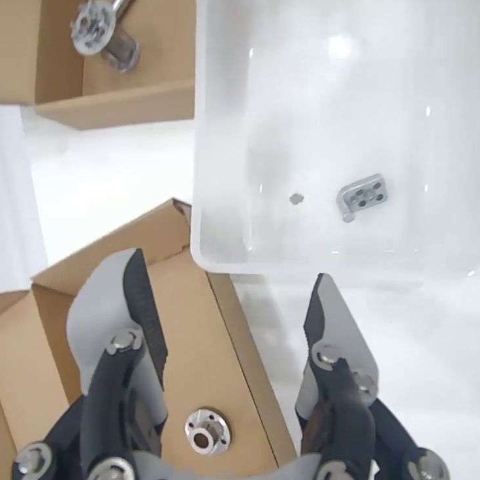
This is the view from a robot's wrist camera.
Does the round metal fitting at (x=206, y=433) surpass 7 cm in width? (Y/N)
N

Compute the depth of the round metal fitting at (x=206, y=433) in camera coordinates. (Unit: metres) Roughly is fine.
approx. 0.33 m

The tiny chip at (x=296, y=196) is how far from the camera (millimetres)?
approx. 303 mm

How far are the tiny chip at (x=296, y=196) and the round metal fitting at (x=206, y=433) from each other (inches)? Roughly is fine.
approx. 10 in

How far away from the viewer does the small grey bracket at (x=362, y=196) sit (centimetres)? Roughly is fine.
approx. 28 cm

